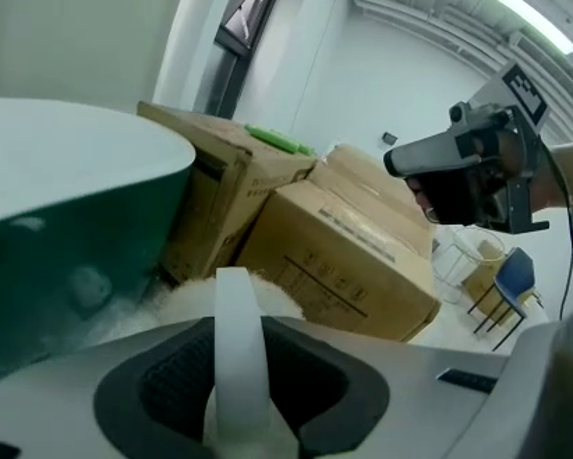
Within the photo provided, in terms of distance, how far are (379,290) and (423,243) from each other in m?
0.40

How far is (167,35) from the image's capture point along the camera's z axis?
639 millimetres

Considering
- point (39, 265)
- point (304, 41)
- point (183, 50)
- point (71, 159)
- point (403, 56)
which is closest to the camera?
point (39, 265)

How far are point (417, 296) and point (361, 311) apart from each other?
0.15m

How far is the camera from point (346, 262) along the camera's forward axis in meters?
0.56

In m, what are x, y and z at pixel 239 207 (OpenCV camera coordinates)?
(-0.110, -0.053, 0.486)

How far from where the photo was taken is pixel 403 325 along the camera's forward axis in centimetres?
54.6

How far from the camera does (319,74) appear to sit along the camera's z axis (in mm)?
2173

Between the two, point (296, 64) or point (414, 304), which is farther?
point (296, 64)

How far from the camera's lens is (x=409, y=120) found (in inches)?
98.29

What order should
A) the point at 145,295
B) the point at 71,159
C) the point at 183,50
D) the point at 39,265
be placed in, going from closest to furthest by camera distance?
the point at 39,265 < the point at 71,159 < the point at 145,295 < the point at 183,50

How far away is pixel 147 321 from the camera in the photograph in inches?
20.03

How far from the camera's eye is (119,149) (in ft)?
1.30

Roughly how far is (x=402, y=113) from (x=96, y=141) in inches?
125.10

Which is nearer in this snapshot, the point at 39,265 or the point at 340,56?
the point at 39,265

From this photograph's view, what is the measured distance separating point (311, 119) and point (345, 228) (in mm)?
2578

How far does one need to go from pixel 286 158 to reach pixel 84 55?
33.36 inches

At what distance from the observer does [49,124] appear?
28.7 centimetres

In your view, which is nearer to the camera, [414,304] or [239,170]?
[239,170]

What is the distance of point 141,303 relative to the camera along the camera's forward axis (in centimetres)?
53.8

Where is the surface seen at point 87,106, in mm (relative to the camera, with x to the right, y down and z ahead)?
(-534, -348, 361)

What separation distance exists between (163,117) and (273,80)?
4.289 feet

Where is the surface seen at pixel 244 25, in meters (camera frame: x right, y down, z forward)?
(-0.229, -1.577, 1.210)
